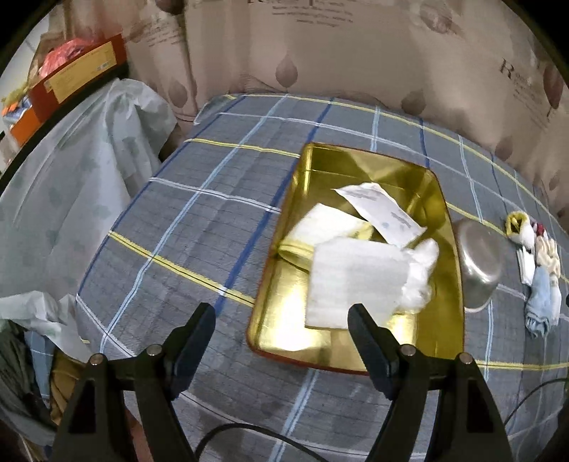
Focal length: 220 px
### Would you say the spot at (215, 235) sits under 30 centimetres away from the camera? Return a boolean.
True

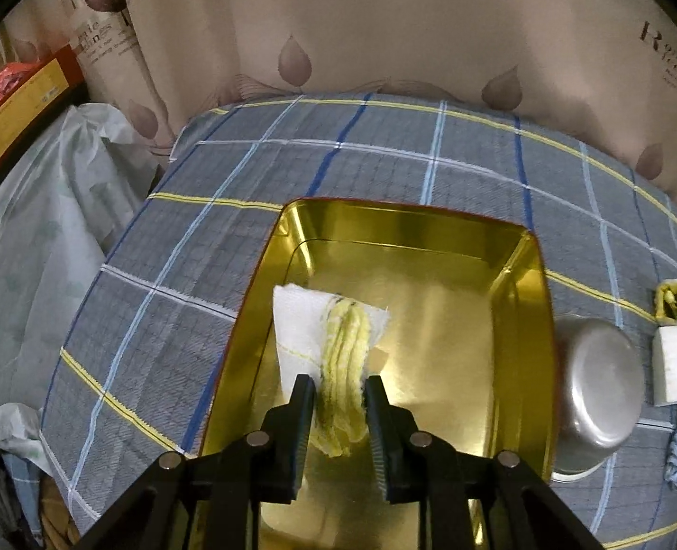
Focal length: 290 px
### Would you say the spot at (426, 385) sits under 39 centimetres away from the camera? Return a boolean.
True

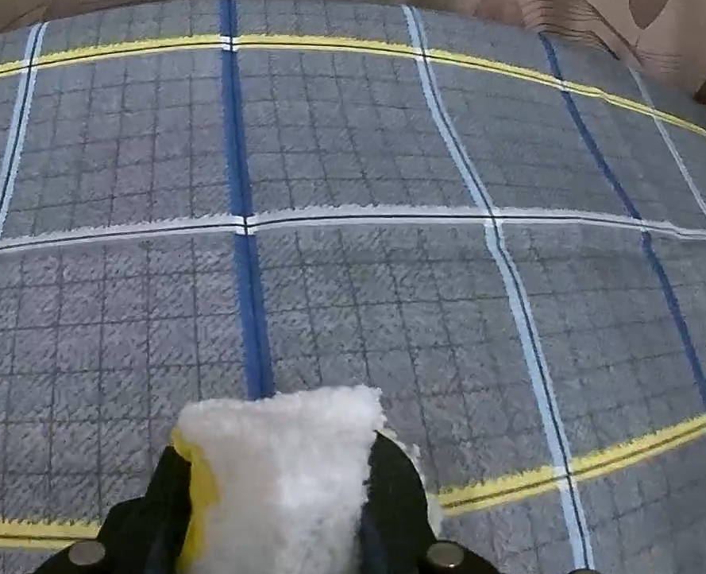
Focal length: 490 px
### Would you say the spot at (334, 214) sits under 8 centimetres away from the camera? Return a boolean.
False

